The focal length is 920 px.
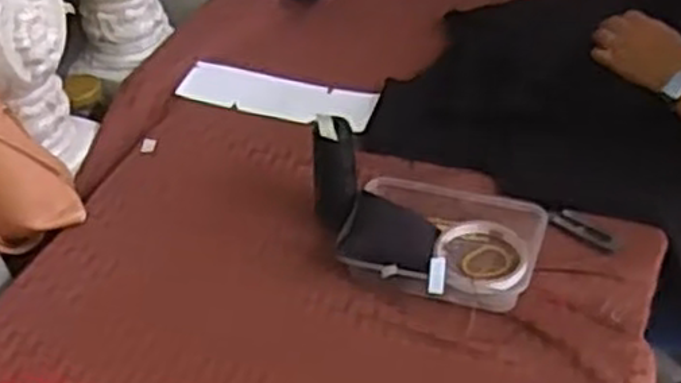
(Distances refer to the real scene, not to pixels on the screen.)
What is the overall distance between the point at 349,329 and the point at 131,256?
22.7cm

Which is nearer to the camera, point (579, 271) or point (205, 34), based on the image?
point (579, 271)

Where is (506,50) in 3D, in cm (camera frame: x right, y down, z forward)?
(19.5, -16.7, 109.0)

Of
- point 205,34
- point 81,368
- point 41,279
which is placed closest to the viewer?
point 81,368

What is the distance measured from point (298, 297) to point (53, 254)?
0.815 ft

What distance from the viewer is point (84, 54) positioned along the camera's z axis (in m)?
1.121

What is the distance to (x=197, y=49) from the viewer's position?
110.9cm

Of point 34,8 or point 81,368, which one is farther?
point 34,8

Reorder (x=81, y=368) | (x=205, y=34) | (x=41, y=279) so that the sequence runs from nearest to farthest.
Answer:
(x=81, y=368), (x=41, y=279), (x=205, y=34)

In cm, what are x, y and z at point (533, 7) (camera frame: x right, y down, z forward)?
(24.4, -23.4, 117.0)

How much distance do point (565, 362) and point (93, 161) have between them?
1.740 ft

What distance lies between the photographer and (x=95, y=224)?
2.974 feet

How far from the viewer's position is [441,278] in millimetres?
789

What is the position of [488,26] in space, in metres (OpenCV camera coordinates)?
(0.182, -0.204, 1.136)

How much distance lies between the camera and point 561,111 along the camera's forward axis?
3.285ft

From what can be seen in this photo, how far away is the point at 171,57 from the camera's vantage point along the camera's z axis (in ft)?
3.628

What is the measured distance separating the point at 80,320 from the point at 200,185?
0.633 ft

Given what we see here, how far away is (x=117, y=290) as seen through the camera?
2.758 feet

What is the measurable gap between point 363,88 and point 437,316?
0.344 metres

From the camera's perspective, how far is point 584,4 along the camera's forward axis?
3.929 ft

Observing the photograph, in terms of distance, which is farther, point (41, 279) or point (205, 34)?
point (205, 34)

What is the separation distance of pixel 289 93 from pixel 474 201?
0.271 metres

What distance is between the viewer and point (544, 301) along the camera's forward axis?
31.85 inches
